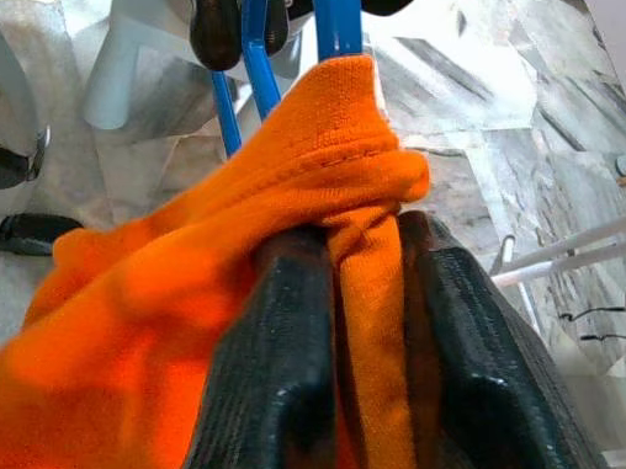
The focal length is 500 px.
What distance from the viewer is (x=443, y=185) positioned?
1248 millimetres

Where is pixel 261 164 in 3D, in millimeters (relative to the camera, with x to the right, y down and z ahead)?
(-9, -13, 89)

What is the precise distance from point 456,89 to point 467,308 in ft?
4.795

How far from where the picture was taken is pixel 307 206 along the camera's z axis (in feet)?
0.268

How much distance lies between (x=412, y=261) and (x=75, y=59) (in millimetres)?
1027

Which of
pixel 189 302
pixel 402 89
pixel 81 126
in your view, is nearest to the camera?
pixel 189 302

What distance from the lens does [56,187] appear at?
850 millimetres

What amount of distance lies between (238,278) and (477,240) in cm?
122.0

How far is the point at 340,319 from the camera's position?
7.6 cm

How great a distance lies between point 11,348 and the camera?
0.371 feet

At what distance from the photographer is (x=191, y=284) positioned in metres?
0.095

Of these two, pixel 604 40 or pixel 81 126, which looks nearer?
pixel 604 40

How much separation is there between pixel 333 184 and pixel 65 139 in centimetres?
92.7

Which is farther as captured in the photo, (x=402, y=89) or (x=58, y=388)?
(x=402, y=89)

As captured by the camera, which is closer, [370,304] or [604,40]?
[370,304]

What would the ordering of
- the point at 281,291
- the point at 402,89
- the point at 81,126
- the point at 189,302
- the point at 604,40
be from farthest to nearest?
the point at 402,89
the point at 81,126
the point at 604,40
the point at 189,302
the point at 281,291

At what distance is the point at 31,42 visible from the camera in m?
0.908

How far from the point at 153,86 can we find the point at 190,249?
0.986 m

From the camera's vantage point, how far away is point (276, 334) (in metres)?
0.063

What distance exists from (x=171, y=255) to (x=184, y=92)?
39.00 inches

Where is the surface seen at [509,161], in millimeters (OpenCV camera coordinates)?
(555, -207, 1407)

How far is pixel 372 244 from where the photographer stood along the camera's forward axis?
0.263ft

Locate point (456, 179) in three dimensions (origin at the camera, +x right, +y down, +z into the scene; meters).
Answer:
(0.367, -0.143, 1.279)
